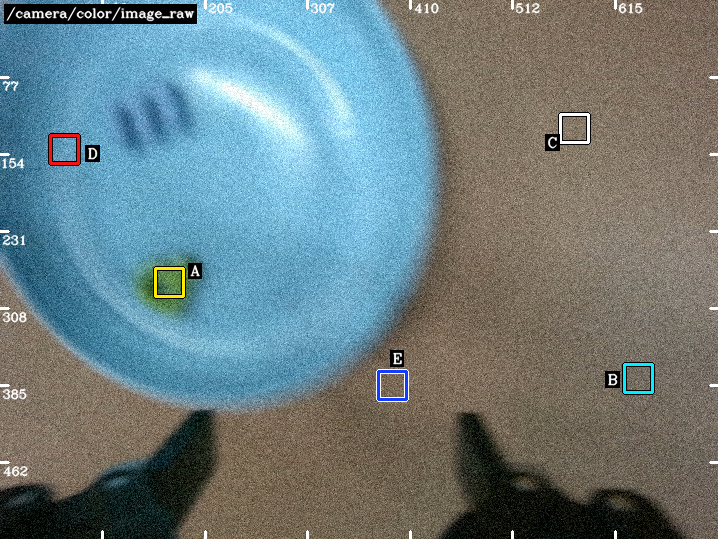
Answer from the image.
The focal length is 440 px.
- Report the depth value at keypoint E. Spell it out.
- twenty-one centimetres
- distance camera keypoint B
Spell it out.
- nineteen centimetres
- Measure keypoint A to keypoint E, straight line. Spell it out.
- eleven centimetres
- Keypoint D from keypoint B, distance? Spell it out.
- twenty-eight centimetres
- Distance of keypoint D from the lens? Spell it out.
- twenty centimetres
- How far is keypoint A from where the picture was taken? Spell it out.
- twenty centimetres
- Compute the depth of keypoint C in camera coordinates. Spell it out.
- seventeen centimetres
